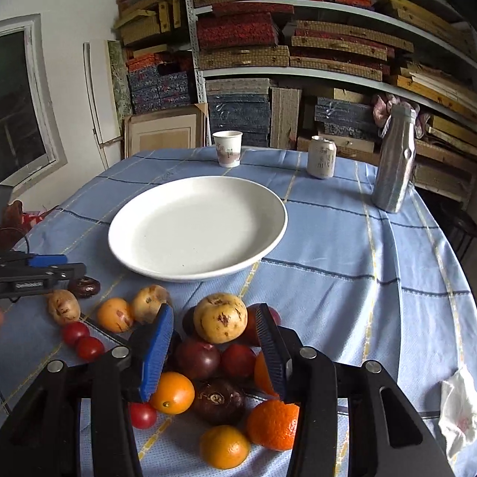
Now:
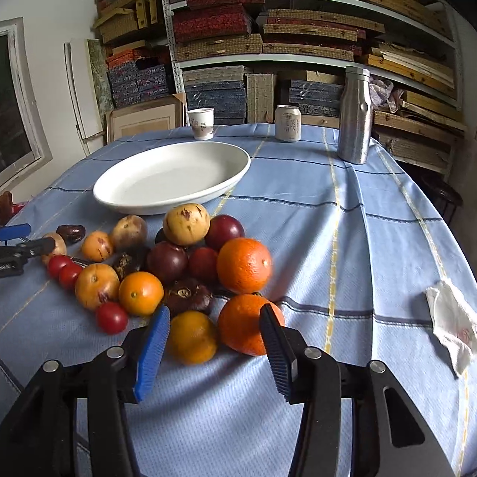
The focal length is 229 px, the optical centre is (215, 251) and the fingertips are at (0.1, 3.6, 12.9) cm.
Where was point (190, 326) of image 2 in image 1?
[225, 445]
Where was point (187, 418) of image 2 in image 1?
out of view
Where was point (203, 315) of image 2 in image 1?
[236, 429]
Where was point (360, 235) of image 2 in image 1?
[395, 321]
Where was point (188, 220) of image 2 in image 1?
[226, 326]
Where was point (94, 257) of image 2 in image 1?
[112, 329]
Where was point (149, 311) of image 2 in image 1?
[179, 412]
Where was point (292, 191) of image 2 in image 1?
[328, 256]
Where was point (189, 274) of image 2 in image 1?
[222, 372]
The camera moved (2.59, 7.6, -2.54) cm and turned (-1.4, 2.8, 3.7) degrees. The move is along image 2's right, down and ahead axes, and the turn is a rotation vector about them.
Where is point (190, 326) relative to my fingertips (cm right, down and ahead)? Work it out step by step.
In image 1: (225, 445)
Lens distortion: too large to triangulate
Depth ~ 13.8 cm
Right of the camera ~ -1.6 cm
Down from the camera ~ 4.7 cm
From the fingertips = (right, down, depth) - fingertips = (-1.6, 4.7, 13.8) - (0.1, 3.6, 12.9) = (-1.7, 1.1, 0.9) cm
Between the fingers? maybe
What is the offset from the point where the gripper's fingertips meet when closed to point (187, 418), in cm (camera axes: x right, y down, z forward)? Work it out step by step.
In image 1: out of view, so can't triangulate
Depth ~ 11.4 cm
Right of the camera ~ -1.7 cm
Down from the camera ~ 10.4 cm
From the fingertips = (right, down, depth) - fingertips = (-1.7, 10.4, 11.4) - (0.1, 3.6, 12.9) = (-1.8, 6.8, -1.5) cm
Between the fingers? no
